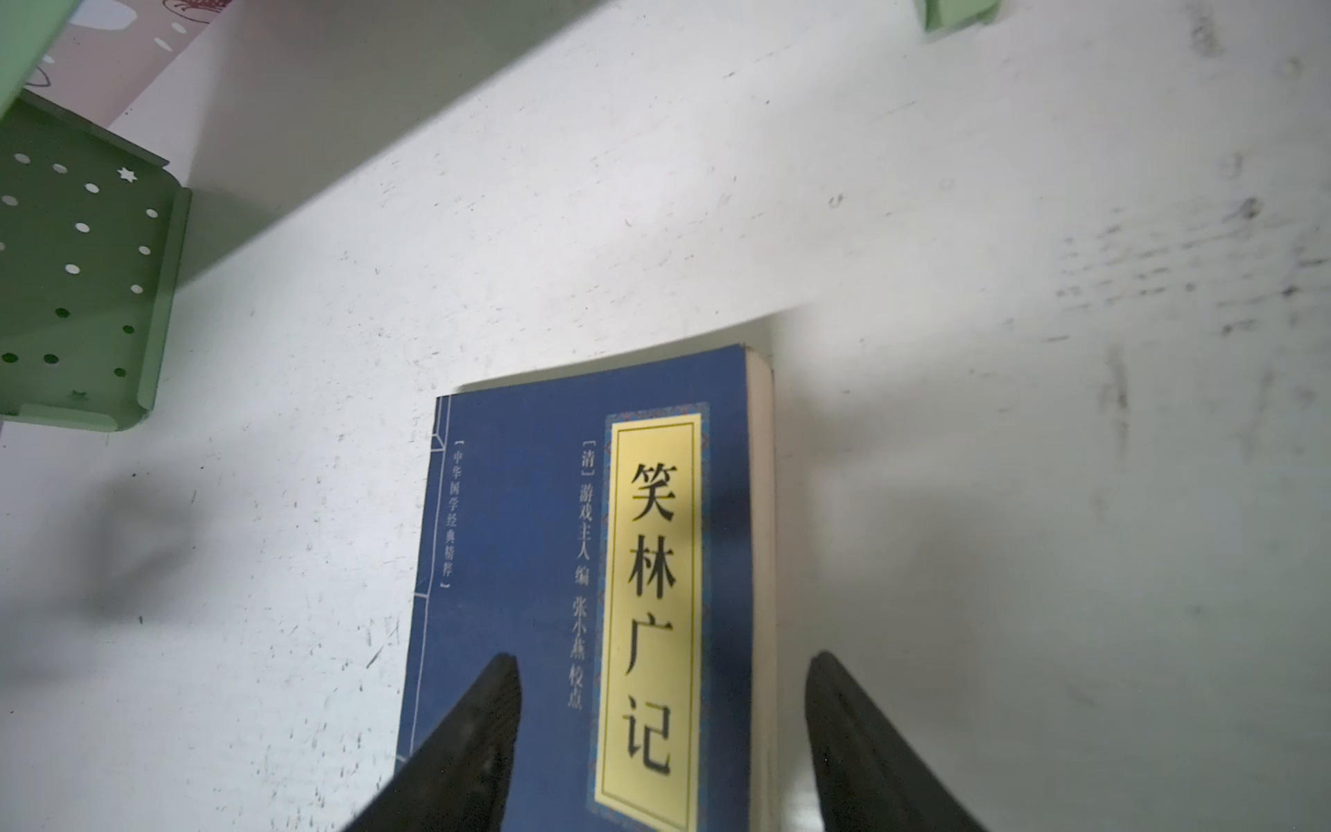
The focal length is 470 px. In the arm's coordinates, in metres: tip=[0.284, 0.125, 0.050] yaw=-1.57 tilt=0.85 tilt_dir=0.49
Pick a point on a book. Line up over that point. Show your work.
Book: pixel (598, 527)
Going straight down, the gripper lands at: (700, 652)
Error right in the image ~ -0.031 m
Error up in the image ~ 0.028 m
Image right, in the arm's axes = (cos(yaw), sin(yaw)) = (cos(-1.57), sin(-1.57)) = (0.001, -1.000)
Image up, in the arm's axes = (-sin(yaw), cos(yaw)) = (1.000, 0.001)
Move = error right * image right + error up * image up = -0.031 * (0.001, -1.000) + 0.028 * (1.000, 0.001) = (0.028, 0.031) m
New position = tip + move = (0.284, 0.125) + (0.028, 0.031) = (0.312, 0.156) m
Length of the move = sqrt(0.028**2 + 0.031**2) = 0.042 m
Lined up before the move (within 0.02 m)? 0.042 >= 0.02, so no
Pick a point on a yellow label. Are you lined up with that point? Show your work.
Yellow label: pixel (649, 717)
Going straight down, the gripper lands at: (700, 652)
Error right in the image ~ -0.015 m
Error up in the image ~ -0.016 m
Image right, in the arm's axes = (cos(yaw), sin(yaw)) = (cos(-1.57), sin(-1.57)) = (0.001, -1.000)
Image up, in the arm's axes = (-sin(yaw), cos(yaw)) = (1.000, 0.001)
Move = error right * image right + error up * image up = -0.015 * (0.001, -1.000) + (-0.016) * (1.000, 0.001) = (-0.016, 0.015) m
New position = tip + move = (0.284, 0.125) + (-0.016, 0.015) = (0.268, 0.140) m
Length of the move = sqrt((-0.016)**2 + 0.015**2) = 0.022 m
Lined up (within 0.02 m)? 0.022 >= 0.02, so no
